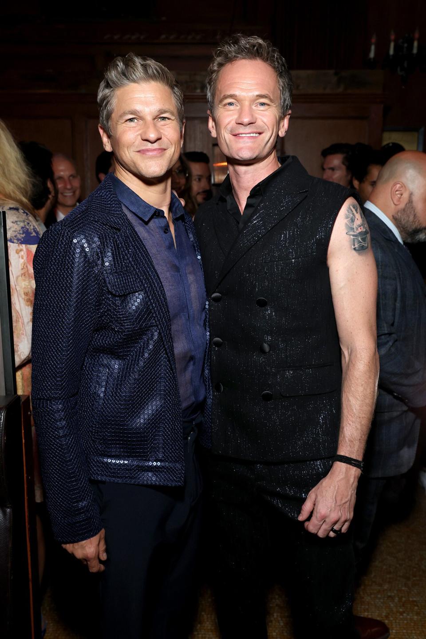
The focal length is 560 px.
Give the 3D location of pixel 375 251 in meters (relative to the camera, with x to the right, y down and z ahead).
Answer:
(0.63, -0.26, 2.18)

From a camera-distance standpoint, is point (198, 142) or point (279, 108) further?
point (198, 142)

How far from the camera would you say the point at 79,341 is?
137cm

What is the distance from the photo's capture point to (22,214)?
1.98 m

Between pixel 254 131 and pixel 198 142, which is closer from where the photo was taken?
pixel 254 131

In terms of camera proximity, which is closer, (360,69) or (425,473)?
(425,473)

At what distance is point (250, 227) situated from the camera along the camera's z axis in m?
1.56

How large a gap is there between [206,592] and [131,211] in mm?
1787

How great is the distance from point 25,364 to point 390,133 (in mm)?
6714

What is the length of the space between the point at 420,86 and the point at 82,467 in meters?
7.54

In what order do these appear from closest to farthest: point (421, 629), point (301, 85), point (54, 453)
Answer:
point (54, 453), point (421, 629), point (301, 85)

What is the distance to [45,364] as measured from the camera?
136 centimetres

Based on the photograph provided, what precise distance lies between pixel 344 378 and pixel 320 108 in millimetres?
5133

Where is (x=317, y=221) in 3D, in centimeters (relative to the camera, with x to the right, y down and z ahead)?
(28, -26, 150)

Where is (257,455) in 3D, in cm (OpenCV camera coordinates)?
(13, 39, 161)

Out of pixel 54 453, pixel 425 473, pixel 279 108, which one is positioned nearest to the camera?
pixel 54 453

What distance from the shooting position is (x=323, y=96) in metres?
5.95

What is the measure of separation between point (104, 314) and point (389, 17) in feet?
24.8

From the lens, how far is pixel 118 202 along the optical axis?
4.81 ft

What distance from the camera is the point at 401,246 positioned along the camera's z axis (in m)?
2.28

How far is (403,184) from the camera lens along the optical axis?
2410 millimetres

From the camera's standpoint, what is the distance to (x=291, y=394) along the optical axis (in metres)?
1.55

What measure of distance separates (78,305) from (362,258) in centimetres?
74
